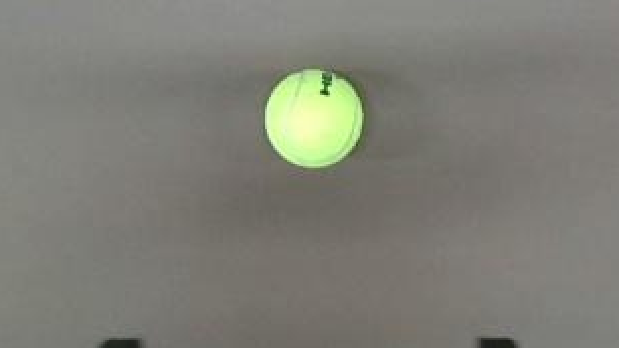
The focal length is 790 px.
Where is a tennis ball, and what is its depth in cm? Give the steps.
Pixel: (314, 106)
Edges: (266, 118), (363, 118)
Size in pixels = 363 - 266 = 97 px
Physical size ≈ 6.3 cm
Distance from the camera = focal length × physical size / size in pixels = 790 × 6.3 / 97 = 51.3 cm
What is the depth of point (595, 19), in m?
0.554
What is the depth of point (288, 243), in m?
0.587
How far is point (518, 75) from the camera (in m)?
0.562
